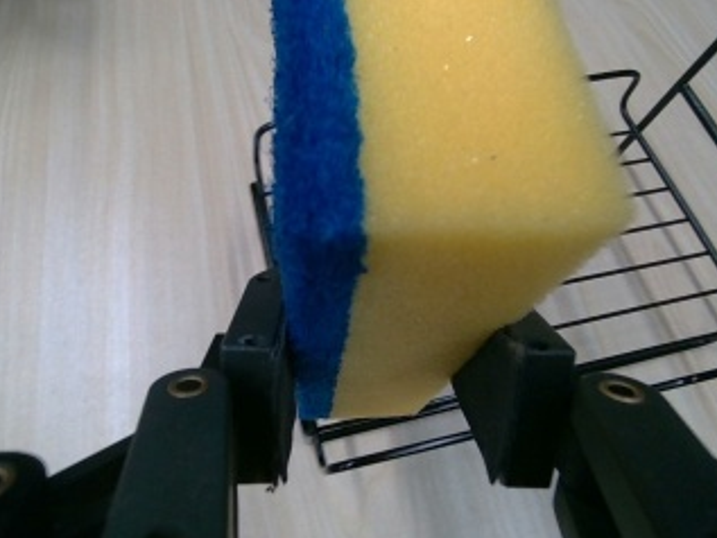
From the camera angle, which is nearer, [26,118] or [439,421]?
[439,421]

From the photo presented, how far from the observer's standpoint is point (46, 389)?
0.690 feet

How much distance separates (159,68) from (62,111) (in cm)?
6.3

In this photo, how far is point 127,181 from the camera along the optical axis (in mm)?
260

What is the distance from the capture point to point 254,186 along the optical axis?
26.1 cm

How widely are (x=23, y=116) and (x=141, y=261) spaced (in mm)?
126

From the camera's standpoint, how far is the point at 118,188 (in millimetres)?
257

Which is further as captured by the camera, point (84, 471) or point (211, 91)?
point (211, 91)

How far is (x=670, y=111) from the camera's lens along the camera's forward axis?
316 mm

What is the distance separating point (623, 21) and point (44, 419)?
0.422m

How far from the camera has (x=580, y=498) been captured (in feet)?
0.230

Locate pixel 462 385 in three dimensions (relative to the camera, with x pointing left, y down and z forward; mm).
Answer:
(-19, 21, 90)

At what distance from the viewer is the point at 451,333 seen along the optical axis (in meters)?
0.072

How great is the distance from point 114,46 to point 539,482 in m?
0.339

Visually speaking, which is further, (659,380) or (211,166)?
(211,166)

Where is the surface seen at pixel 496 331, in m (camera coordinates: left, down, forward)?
(-0.021, 0.009, 0.076)

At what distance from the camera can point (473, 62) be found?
5.0 cm
